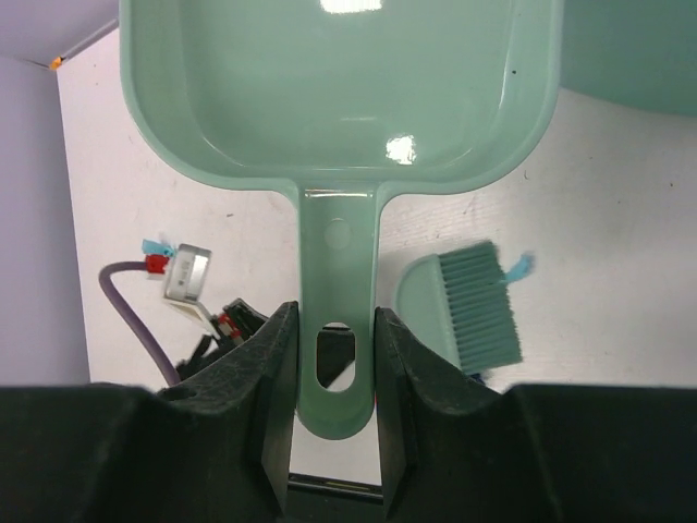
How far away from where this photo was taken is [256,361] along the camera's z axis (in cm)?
9.3

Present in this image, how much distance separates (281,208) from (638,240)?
38.0cm

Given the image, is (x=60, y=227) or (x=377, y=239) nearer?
(x=377, y=239)

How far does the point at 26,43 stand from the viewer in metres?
0.746

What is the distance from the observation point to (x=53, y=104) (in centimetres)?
82.8

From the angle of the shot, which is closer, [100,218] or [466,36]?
[466,36]

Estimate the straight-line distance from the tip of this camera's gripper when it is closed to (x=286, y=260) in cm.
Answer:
39.8

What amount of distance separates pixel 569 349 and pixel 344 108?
33.7 cm

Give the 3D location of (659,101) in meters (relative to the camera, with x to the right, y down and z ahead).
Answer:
(0.251, -0.127, 0.340)

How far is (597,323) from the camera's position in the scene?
37.3 centimetres

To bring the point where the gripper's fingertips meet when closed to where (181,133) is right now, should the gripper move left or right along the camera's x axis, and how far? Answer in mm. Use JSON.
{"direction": "left", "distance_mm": 53}

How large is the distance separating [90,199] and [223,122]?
0.729 meters

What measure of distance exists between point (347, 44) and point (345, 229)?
0.215 ft

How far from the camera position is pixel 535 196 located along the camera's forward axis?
0.396 metres

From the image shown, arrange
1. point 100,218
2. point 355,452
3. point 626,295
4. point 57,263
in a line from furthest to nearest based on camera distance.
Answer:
point 57,263, point 100,218, point 355,452, point 626,295

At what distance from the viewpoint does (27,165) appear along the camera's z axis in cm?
77.5

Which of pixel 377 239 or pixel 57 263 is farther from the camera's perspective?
pixel 57 263

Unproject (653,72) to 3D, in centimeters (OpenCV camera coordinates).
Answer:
(24.5, -14.9, 33.8)

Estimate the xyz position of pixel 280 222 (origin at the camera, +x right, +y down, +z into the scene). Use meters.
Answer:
(-0.083, -0.047, 0.544)

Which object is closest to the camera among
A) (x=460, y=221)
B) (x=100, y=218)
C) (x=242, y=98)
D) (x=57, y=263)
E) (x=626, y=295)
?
(x=242, y=98)

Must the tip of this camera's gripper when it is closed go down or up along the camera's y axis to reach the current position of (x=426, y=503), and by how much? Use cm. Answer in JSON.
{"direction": "down", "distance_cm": 1.8}

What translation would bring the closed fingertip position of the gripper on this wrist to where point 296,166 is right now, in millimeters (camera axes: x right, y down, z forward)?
(-15, -52, 3)

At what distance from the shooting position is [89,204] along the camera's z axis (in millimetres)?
756

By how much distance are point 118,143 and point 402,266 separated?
544 millimetres

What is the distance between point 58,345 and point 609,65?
92.0 cm

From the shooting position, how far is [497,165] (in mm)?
132

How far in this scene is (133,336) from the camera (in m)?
0.705
